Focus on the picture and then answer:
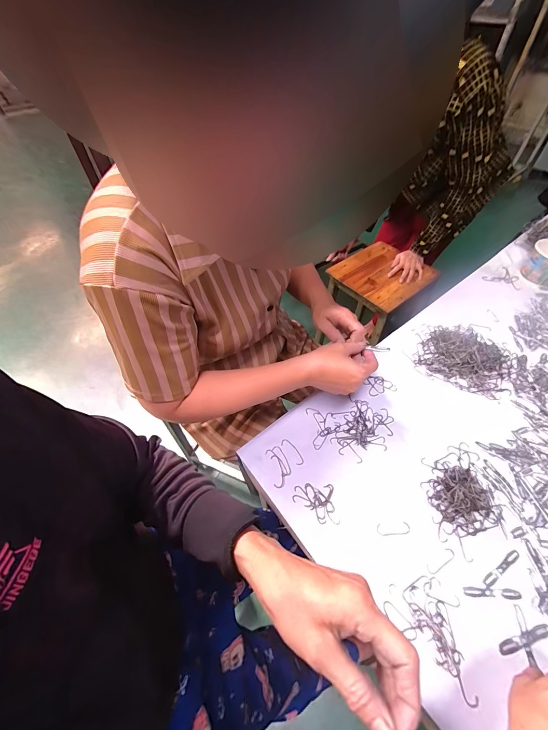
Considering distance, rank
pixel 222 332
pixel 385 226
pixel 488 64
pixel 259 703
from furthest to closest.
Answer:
pixel 385 226 > pixel 488 64 > pixel 259 703 > pixel 222 332

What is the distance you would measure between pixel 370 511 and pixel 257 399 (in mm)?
231

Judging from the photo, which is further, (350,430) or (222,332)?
(350,430)

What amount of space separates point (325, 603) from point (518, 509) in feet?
1.26

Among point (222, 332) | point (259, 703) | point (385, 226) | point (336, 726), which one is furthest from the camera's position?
point (385, 226)

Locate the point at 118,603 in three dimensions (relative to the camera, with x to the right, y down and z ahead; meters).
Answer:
(-0.130, 0.199, 0.245)

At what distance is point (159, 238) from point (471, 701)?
1.912ft

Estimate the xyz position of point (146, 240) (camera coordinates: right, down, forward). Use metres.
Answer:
(-0.122, -0.118, 0.279)

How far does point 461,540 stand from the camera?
40.1cm

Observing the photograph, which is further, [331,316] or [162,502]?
[331,316]

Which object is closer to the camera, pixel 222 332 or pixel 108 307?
pixel 108 307

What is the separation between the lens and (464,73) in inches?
26.29

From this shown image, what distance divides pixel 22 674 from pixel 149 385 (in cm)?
25.0

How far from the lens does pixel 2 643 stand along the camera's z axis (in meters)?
0.17

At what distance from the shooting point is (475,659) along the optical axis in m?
0.33

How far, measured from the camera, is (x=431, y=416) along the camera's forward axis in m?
0.51

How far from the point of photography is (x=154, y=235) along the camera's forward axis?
0.956 ft

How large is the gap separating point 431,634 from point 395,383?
13.91 inches

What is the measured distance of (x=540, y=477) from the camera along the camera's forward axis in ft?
1.44

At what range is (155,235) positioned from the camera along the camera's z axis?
0.957 feet

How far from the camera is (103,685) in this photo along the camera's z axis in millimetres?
213

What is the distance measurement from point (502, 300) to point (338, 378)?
1.521ft

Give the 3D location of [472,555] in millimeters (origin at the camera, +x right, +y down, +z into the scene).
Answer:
(264, 253, 389)
